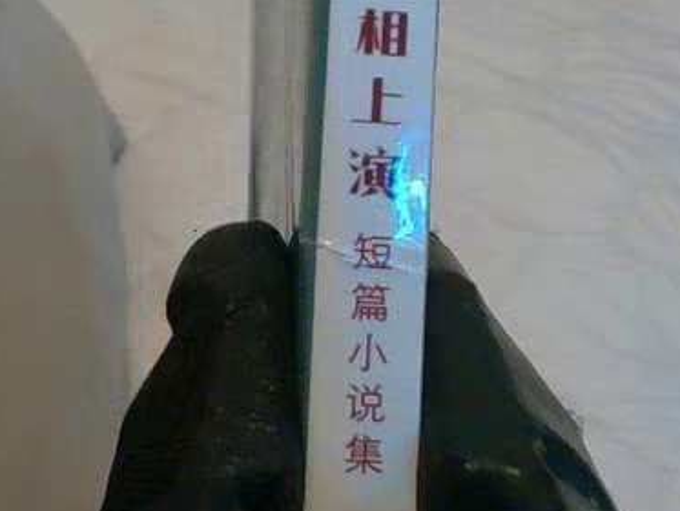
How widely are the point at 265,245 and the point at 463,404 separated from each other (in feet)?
0.10

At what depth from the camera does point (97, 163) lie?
0.35 metres

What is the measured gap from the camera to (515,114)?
19.85 inches

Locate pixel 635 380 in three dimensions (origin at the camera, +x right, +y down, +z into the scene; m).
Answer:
(0.134, 0.057, 0.363)

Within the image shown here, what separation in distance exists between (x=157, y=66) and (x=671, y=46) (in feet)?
1.25

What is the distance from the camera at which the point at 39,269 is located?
242 millimetres

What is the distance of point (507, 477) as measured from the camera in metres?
0.06

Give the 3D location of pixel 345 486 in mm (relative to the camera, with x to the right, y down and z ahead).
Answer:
(0, 19, 63)

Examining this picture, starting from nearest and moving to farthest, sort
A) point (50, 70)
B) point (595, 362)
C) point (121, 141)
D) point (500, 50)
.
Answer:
point (50, 70) → point (595, 362) → point (121, 141) → point (500, 50)

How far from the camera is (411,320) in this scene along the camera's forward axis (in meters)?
0.07

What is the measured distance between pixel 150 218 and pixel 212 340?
1.207 feet

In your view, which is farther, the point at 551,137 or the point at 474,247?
the point at 551,137

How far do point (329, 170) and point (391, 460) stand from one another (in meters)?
0.03

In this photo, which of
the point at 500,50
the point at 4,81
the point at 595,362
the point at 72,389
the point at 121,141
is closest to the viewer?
the point at 72,389

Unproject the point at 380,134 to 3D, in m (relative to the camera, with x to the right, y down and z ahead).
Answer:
(0.003, -0.010, 0.065)

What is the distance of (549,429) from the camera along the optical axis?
64 mm

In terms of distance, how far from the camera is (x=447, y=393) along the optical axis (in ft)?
0.21

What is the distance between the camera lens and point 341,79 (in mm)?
65

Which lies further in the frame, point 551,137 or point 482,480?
point 551,137

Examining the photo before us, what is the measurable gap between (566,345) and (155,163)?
0.845 feet

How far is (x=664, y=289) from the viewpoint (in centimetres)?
40.4

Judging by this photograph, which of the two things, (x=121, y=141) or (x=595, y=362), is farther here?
(x=121, y=141)

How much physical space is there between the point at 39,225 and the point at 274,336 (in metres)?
0.21
